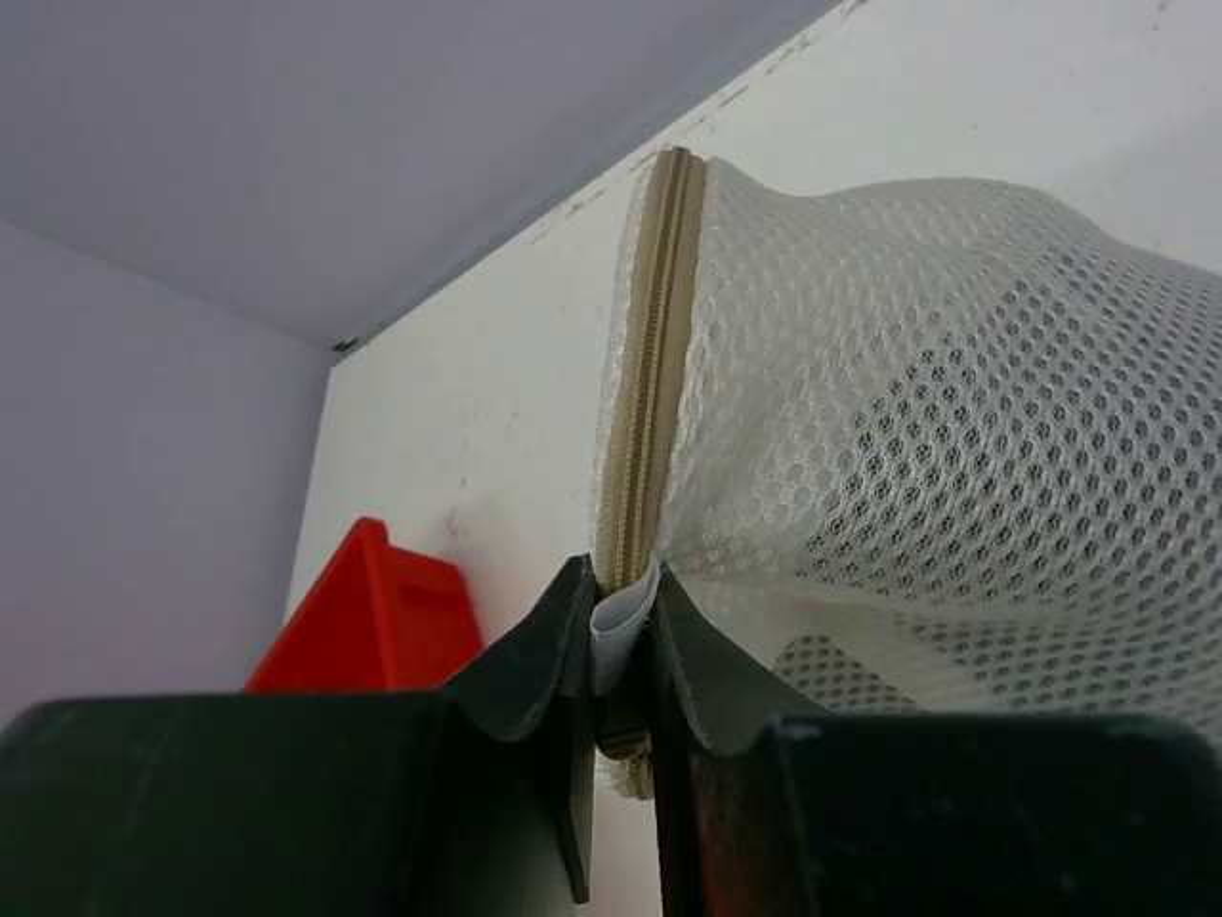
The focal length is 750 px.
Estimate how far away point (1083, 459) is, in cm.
14.2
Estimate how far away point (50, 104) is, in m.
0.550
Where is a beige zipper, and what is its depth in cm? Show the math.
Location: (663, 266)
Endpoints: (623, 367), (682, 376)
Apparent size = sqrt((682 - 623)^2 + (376 - 367)^2) = 60 px
Real size: about 1.0 cm
Distance = focal length * real size / apparent size = 750 * 1.0 / 60 = 12.5 cm
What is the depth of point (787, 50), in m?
0.428
